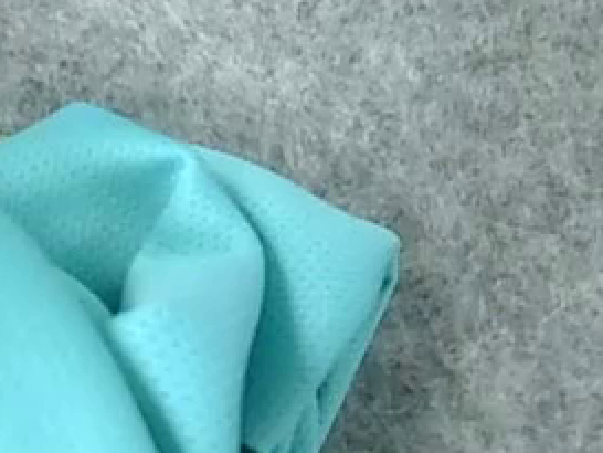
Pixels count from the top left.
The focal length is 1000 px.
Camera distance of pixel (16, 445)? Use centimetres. I'd say 10.2 cm.
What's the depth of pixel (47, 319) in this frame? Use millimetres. 108 mm or so.
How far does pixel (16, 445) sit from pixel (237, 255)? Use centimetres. Around 3.8 cm, point to point.
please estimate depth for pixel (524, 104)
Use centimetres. The depth is 16.6 cm.
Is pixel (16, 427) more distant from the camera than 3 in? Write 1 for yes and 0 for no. 1
